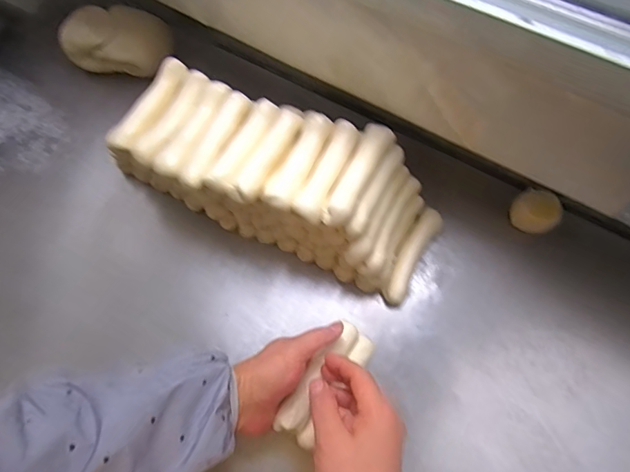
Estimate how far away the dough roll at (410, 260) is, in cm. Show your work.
Edges: (434, 210), (387, 303)
True size ≈ 13.4 cm
Apparent size = √((434 − 387)² + (303 − 210)²) = 104 px
Focal length ≈ 440 px
Depth = focal length × true size ÷ apparent size = 440 × 13.4 ÷ 104 = 56.7 cm
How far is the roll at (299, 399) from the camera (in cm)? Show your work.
Edges: (348, 321), (280, 431)
True size ≈ 13.4 cm
Apparent size = √((348 − 280)² + (431 − 321)²) = 129 px
Depth = focal length × true size ÷ apparent size = 440 × 13.4 ÷ 129 = 45.7 cm
